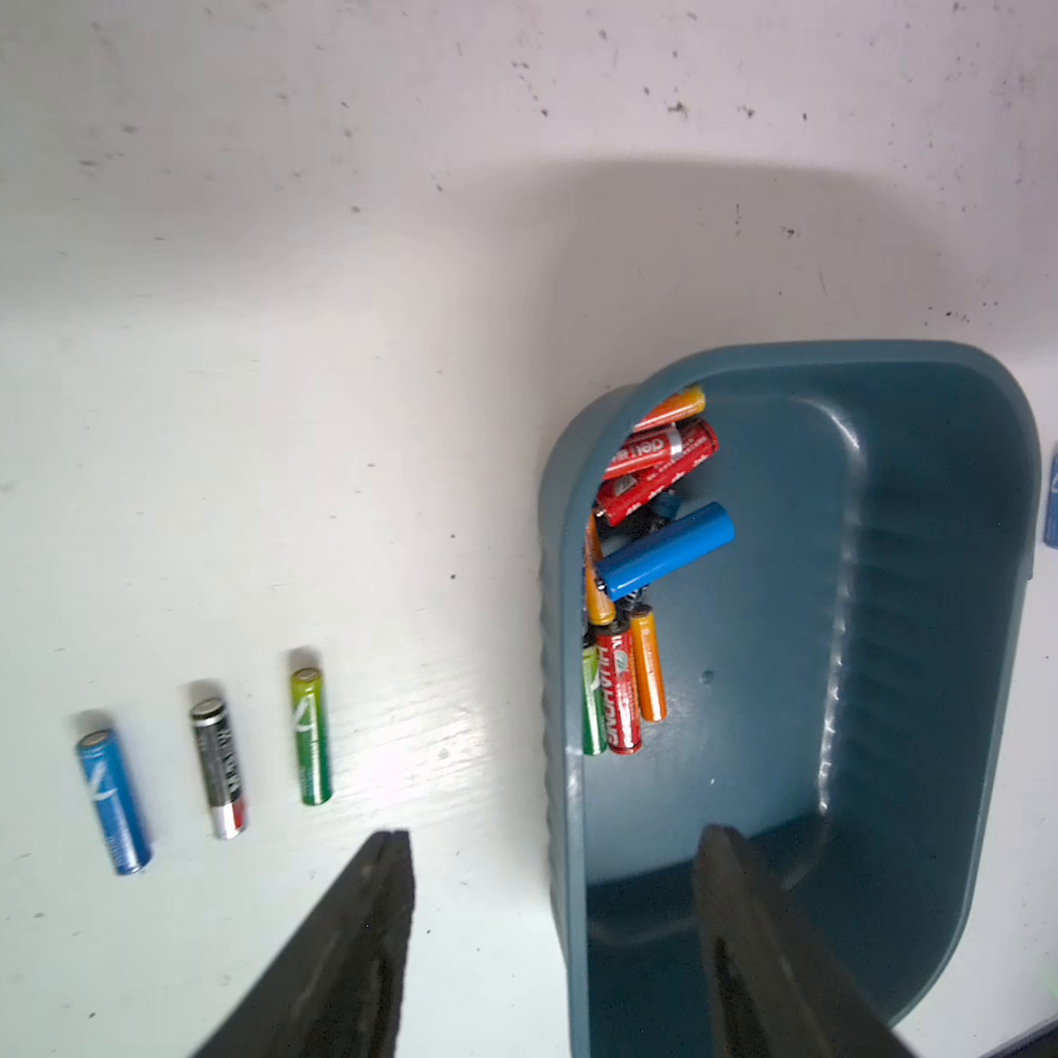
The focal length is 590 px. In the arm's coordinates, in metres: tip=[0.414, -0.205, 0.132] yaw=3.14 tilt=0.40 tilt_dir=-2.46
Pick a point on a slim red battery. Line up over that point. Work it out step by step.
Slim red battery: at (613, 633)
Where the gripper would land: (454, 602)
Error right in the picture ≈ 0.055 m
Error up in the picture ≈ -0.013 m
Picture right, in the arm's axes = (cos(yaw), sin(yaw)) = (cos(3.14), sin(3.14)) = (-1.000, 0.002)
Picture up, in the arm's axes = (-sin(yaw), cos(yaw)) = (-0.002, -1.000)
Move = error right · picture right + error up · picture up = 0.055 · (-1.000, 0.002) + (-0.013) · (-0.002, -1.000) = (-0.055, 0.013) m
Goal = tip + move = (0.414, -0.205) + (-0.055, 0.013) = (0.359, -0.192) m
Distance to move = √((-0.055)² + 0.013²) = 0.057 m
Lined up to begin with (within 0.02 m)? 0.057 ≥ 0.02, so no
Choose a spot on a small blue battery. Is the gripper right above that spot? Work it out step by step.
Small blue battery: at (696, 534)
Where the gripper would land: (454, 602)
Error right in the picture ≈ 0.082 m
Error up in the picture ≈ 0.021 m
Picture right, in the arm's axes = (cos(yaw), sin(yaw)) = (cos(3.14), sin(3.14)) = (-1.000, 0.002)
Picture up, in the arm's axes = (-sin(yaw), cos(yaw)) = (-0.002, -1.000)
Move = error right · picture right + error up · picture up = 0.082 · (-1.000, 0.002) + 0.021 · (-0.002, -1.000) = (-0.082, -0.021) m
Goal = tip + move = (0.414, -0.205) + (-0.082, -0.021) = (0.332, -0.226) m
Distance to move = √((-0.082)² + (-0.021)²) = 0.085 m
Lined up (within 0.02 m)? 0.085 ≥ 0.02, so no
